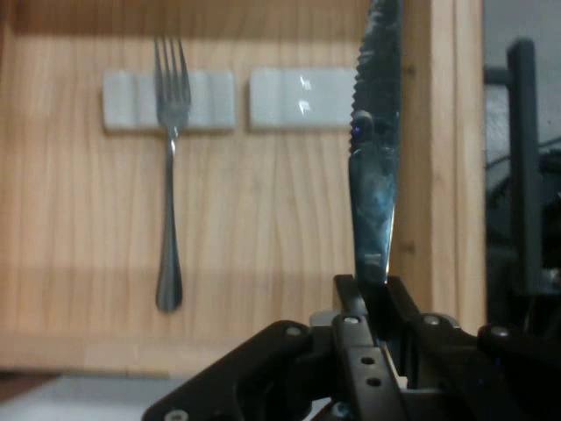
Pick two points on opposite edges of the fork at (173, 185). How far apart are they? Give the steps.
Real span ≈ 22.6 cm
Edges: (172, 38), (174, 309)
Apparent span = √((174 - 172)² + (309 - 38)²) = 271 px
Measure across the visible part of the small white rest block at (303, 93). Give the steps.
Real span ≈ 4.8 cm
Edges: (303, 67), (303, 128)
Apparent span = 128 - 67 = 61 px
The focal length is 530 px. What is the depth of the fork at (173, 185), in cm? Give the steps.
Depth = focal length × real span / apparent span = 530 × 22.6 / 271 = 44.2 cm
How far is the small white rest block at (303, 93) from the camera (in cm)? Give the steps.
Depth = focal length × real span / apparent span = 530 × 4.8 / 61 = 41.7 cm
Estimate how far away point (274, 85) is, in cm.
42.4
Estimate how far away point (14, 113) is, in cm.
44.5
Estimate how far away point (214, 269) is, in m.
0.43
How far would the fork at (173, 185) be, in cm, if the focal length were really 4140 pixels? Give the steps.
Depth = focal length × real span / apparent span = 4140 × 22.6 / 271 = 345.3 cm
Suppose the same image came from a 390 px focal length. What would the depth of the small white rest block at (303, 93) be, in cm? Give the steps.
Depth = focal length × real span / apparent span = 390 × 4.8 / 61 = 30.7 cm
